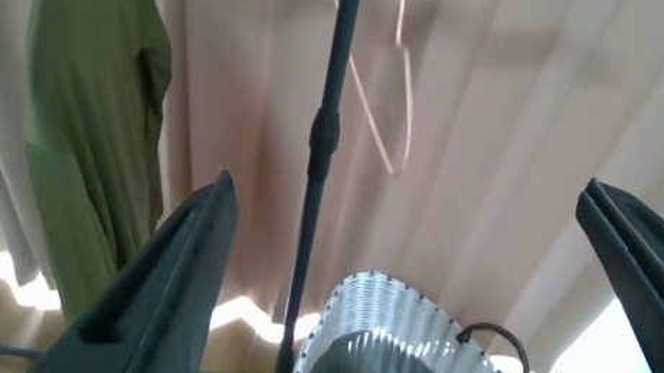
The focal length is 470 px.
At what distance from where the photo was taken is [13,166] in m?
0.970

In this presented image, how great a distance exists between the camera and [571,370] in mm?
1121

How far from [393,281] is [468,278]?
351mm

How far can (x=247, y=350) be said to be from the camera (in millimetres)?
1126

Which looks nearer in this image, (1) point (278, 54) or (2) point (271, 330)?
(1) point (278, 54)

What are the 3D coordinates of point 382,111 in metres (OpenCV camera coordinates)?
(0.096, -0.138, 0.868)

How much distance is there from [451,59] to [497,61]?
7.8 centimetres

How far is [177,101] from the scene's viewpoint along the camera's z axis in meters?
0.831

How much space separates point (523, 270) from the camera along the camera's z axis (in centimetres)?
105.4

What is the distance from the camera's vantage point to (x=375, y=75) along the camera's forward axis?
0.821m

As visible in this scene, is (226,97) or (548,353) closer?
(226,97)

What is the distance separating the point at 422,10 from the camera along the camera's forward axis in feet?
2.413

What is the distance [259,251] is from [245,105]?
38.8cm

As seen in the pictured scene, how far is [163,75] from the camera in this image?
704 millimetres

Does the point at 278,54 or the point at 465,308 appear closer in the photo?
the point at 278,54

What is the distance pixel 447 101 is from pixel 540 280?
533 mm

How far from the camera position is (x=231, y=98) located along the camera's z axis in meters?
0.845

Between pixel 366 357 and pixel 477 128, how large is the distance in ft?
1.662

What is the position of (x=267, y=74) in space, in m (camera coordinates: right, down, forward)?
(-0.108, -0.191, 0.826)

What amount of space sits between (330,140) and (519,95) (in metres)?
0.439

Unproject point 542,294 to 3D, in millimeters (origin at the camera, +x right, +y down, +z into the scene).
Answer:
(521, 267, 1096)
